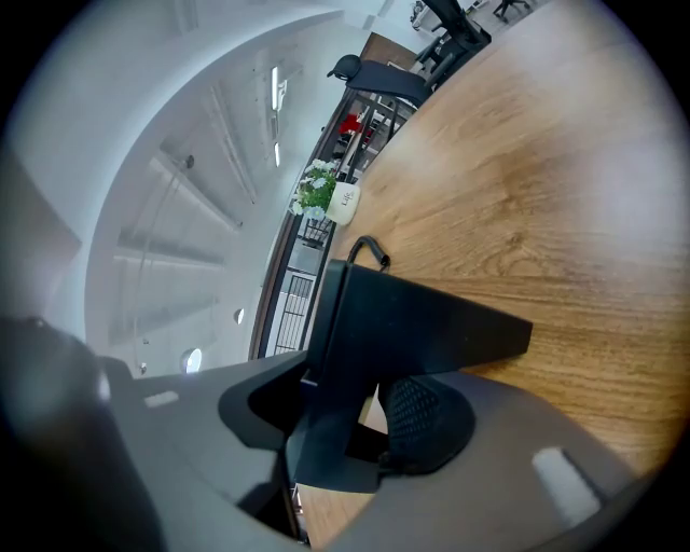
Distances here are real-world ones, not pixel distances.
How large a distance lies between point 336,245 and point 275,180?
586.9cm

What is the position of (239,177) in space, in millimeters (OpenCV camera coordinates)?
(-2984, -2636, 3632)

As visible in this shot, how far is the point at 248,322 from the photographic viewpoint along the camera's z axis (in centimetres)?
471.4

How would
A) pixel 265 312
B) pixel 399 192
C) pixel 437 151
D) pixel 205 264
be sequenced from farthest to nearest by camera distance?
pixel 205 264, pixel 265 312, pixel 399 192, pixel 437 151

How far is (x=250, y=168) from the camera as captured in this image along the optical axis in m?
3.912

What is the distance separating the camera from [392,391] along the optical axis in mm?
77

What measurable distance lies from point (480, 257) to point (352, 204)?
0.403m

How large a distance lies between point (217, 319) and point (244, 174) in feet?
14.743

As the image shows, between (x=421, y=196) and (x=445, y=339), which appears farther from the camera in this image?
(x=421, y=196)

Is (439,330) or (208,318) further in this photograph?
(208,318)

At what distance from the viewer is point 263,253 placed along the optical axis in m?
4.935

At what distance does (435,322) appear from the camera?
7.6 centimetres

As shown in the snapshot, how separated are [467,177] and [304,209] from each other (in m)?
0.380

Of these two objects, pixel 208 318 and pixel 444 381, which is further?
pixel 208 318

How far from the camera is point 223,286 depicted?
450.8cm

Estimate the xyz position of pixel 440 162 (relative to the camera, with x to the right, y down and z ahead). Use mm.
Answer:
(114, -137, 164)

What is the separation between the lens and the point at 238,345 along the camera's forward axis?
4493mm

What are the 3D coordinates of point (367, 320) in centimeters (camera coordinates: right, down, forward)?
(0.9, 2.3, 7.5)

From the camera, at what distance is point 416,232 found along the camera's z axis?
18.2 centimetres

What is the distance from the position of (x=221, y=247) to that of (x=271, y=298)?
504.3 cm

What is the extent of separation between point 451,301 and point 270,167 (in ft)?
21.186

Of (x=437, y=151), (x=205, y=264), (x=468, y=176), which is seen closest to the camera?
(x=468, y=176)

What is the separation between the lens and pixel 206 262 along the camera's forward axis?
3.638m
